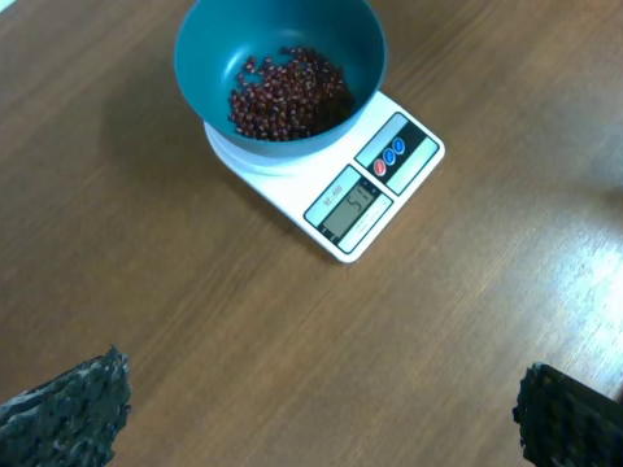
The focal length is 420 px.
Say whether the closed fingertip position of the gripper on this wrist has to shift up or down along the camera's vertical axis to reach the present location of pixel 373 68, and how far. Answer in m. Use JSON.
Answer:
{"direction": "up", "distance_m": 0.175}

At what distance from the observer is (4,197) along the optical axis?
424 mm

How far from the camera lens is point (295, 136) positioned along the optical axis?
378 millimetres

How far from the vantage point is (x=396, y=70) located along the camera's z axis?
0.445 metres

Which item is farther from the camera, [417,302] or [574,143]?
[574,143]

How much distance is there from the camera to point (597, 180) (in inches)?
15.91

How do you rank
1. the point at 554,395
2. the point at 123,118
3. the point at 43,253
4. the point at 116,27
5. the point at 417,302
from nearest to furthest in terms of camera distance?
the point at 554,395, the point at 417,302, the point at 43,253, the point at 123,118, the point at 116,27

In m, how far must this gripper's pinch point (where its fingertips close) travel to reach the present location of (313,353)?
0.286

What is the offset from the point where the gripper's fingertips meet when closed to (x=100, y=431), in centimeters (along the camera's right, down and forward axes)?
(-4.6, 0.6, -0.8)

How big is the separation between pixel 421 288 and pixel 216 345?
0.629ft

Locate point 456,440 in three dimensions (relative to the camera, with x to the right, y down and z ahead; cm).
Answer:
(12.3, 17.5, 34.8)

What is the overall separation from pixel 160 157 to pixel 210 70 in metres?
0.104

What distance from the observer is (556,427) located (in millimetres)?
82

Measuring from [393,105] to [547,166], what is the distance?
166mm

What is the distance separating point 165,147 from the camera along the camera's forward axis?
1.417 feet

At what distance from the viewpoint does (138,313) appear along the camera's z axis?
1.273 ft

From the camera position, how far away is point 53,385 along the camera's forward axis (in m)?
0.079

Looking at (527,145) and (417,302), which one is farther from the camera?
(527,145)

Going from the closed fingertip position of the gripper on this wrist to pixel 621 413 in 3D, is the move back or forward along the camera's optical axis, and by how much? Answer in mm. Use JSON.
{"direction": "back", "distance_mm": 28}

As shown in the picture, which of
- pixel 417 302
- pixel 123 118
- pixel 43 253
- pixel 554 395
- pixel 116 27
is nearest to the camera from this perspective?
pixel 554 395

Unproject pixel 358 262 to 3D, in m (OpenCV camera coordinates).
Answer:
(0.045, 0.027, 0.392)

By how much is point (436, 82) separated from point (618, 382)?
1.092 ft

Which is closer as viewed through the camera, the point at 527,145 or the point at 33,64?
the point at 527,145

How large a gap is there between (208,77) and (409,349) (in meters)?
0.301

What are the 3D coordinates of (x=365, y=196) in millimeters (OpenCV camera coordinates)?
(50, -34, 389)

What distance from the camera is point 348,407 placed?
1.177 feet

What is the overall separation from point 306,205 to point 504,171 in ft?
0.657
